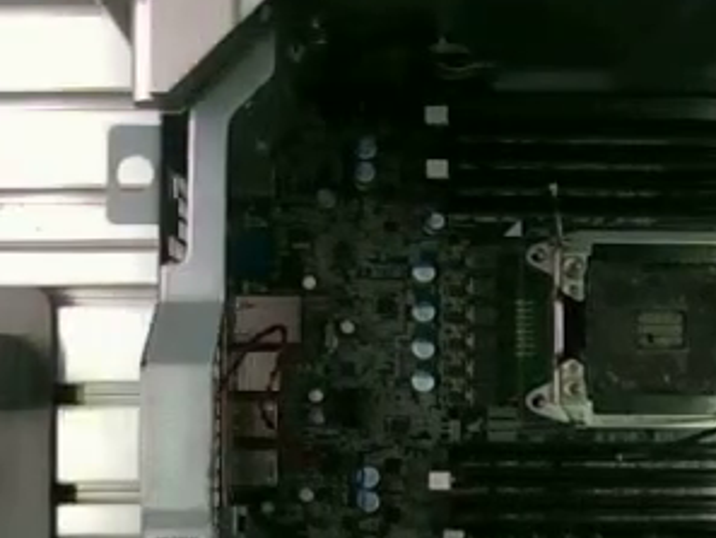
What distance separates the surface at x=401, y=505 from the camera, in cm? Round it. Just the number.
36
Estimate how far the surface at x=688, y=252 lies from the surface at x=259, y=179 in the physical scene. Give it in cm. Round it. Just the number.
17
What is the depth value of the surface at x=259, y=179, in cm? Round it. Just the number.
36
